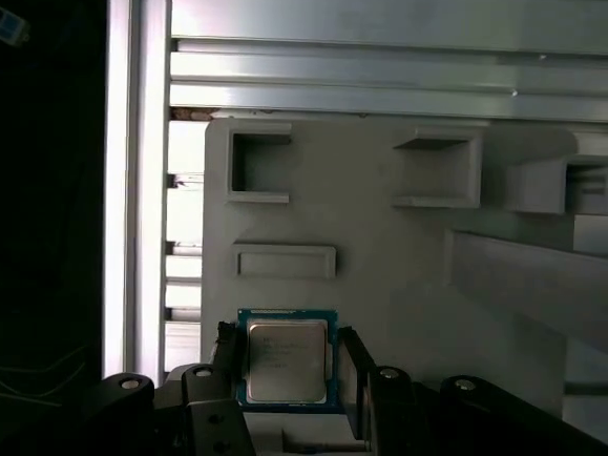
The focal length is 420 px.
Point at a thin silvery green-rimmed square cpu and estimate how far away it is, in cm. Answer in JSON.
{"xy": [289, 360], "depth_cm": 15.4}
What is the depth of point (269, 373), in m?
0.154
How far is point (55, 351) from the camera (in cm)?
109.6
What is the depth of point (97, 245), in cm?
107.9
